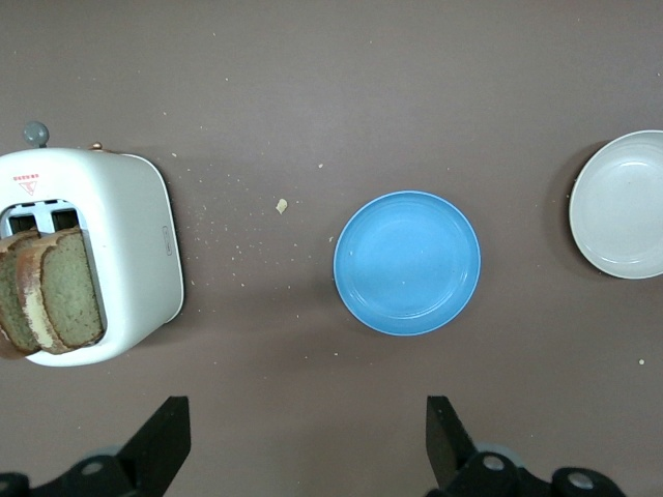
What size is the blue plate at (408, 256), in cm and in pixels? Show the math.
Physical span ≈ 19.9 cm
Edge pixels: (355, 315), (459, 211)
Span in pixels = √((459 − 355)² + (315 − 211)²) = 147 px
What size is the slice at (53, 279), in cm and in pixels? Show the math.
Physical span ≈ 10.3 cm
Edge pixels: (43, 237), (70, 350)
Span in pixels = √((70 − 43)² + (350 − 237)²) = 116 px
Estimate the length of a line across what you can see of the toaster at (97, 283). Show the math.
Physical span ≈ 21.3 cm
Edge pixels: (70, 149), (112, 357)
Span in pixels = √((112 − 70)² + (357 − 149)²) = 212 px
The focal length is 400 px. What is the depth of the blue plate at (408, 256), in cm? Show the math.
Depth = focal length × physical span / span in pixels = 400 × 19.9 / 147 = 54.1 cm
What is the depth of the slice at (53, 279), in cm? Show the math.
Depth = focal length × physical span / span in pixels = 400 × 10.3 / 116 = 35.5 cm
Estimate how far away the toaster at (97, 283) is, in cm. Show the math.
Depth = focal length × physical span / span in pixels = 400 × 21.3 / 212 = 40.2 cm
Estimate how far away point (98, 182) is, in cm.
39.3
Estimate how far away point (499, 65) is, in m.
0.526
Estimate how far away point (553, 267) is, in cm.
56.9
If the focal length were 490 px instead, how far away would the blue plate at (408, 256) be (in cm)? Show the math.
Depth = focal length × physical span / span in pixels = 490 × 19.9 / 147 = 66.3 cm
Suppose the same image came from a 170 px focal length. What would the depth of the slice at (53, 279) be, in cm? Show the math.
Depth = focal length × physical span / span in pixels = 170 × 10.3 / 116 = 15.1 cm
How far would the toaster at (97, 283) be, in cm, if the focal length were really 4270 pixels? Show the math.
Depth = focal length × physical span / span in pixels = 4270 × 21.3 / 212 = 429.0 cm
